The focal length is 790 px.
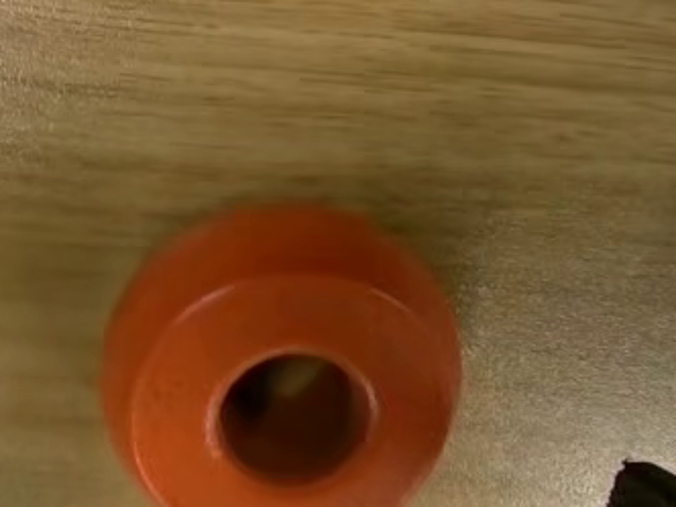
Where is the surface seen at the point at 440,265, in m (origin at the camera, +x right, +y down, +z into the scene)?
(0.013, 0.002, 0.110)

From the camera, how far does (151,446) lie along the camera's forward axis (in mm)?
88

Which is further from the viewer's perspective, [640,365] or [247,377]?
[640,365]

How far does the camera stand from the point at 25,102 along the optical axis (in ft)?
0.296

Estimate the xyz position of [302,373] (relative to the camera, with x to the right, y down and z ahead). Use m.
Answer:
(-0.005, 0.015, 0.099)

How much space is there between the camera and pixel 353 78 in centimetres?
9.8

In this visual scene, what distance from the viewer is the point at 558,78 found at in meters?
0.104

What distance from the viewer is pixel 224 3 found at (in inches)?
3.60

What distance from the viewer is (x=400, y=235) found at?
0.352ft

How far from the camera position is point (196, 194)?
9.9 cm

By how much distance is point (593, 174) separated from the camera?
0.361ft

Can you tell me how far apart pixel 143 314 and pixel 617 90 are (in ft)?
0.219

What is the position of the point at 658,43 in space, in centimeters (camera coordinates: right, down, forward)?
(4.0, -2.7, 10.5)

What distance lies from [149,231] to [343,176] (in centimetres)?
2.6

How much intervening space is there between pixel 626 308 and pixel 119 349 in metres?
0.072

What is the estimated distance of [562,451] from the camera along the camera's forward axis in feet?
0.414

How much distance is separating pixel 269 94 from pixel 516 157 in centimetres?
3.4

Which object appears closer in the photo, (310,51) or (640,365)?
(310,51)

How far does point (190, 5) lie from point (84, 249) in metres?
0.034

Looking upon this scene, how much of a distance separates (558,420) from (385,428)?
1.64 inches

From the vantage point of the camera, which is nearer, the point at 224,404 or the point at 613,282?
the point at 224,404
